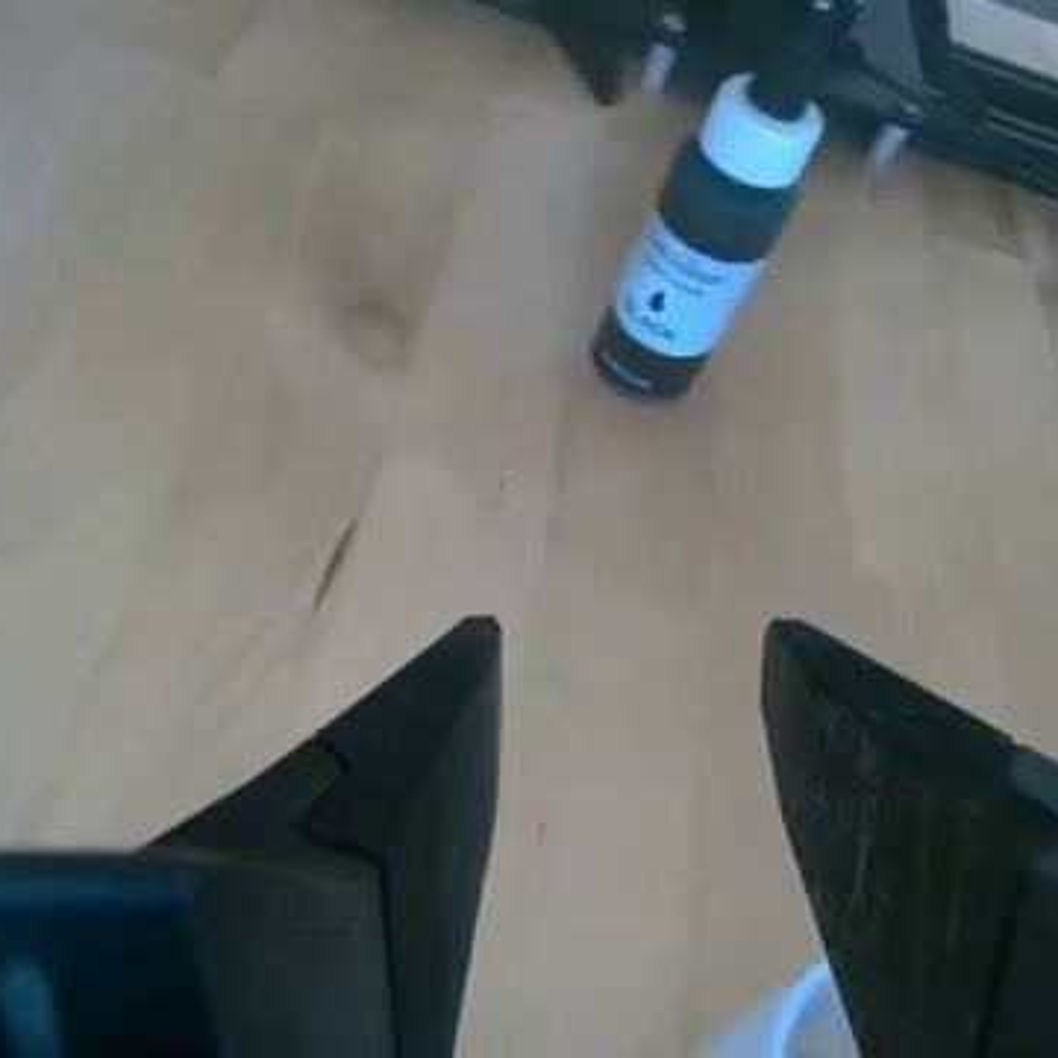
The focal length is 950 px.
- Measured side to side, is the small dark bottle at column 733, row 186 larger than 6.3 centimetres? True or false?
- false
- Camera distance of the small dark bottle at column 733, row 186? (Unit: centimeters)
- 23.3 centimetres
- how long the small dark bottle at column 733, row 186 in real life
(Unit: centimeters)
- 10.2 centimetres
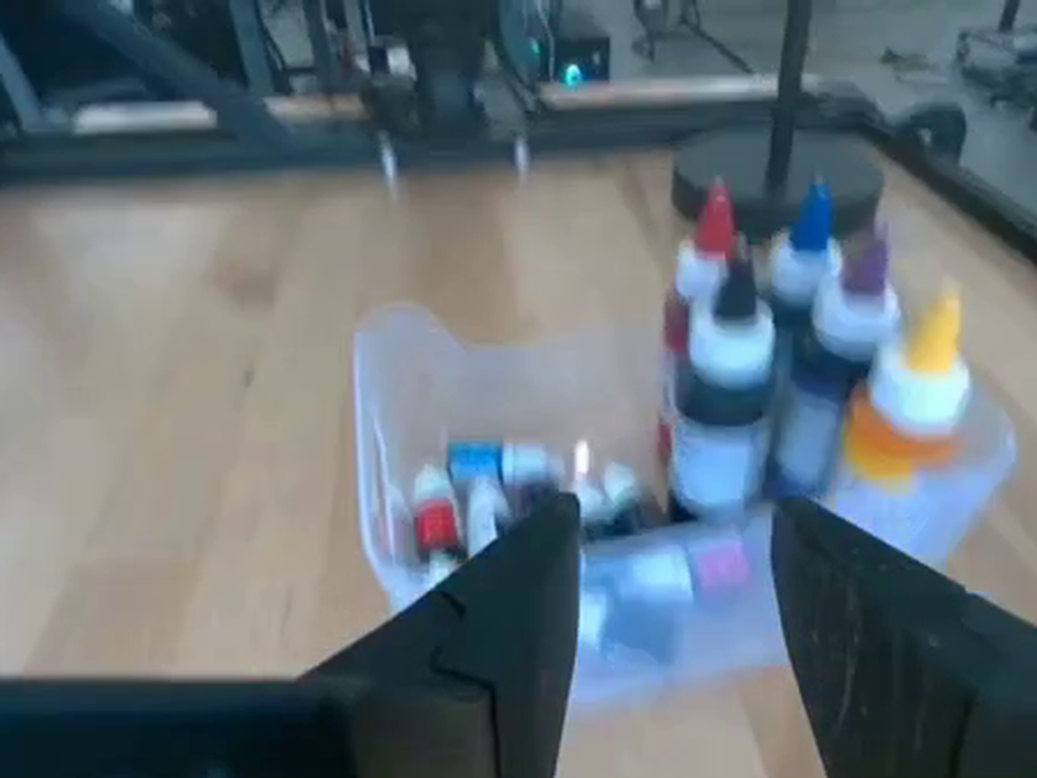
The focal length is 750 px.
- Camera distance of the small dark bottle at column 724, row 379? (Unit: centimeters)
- 24.6 centimetres
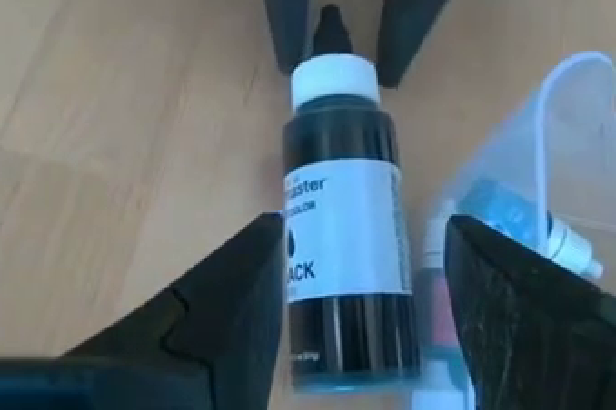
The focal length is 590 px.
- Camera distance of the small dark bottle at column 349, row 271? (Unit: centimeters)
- 14.9 centimetres
